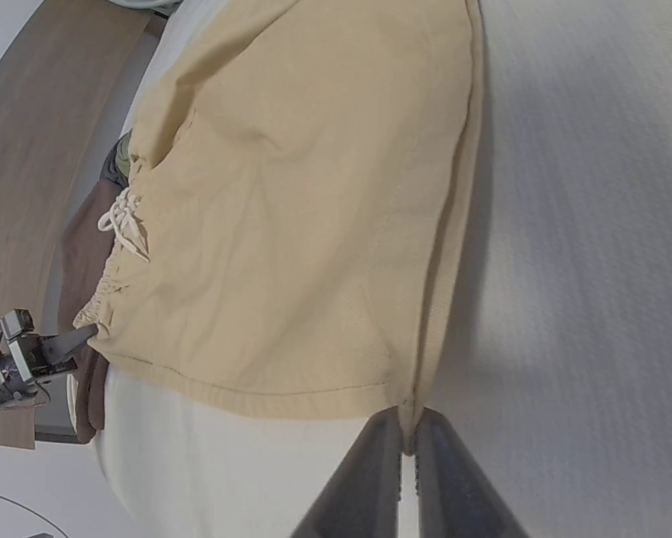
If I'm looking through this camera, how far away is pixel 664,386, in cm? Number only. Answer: 5.7
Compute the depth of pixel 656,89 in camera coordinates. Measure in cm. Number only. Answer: 6.2
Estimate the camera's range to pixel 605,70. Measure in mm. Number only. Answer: 74
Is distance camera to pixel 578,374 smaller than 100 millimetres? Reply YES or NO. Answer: YES
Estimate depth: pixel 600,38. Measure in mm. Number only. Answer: 75
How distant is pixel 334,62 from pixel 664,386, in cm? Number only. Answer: 18.1
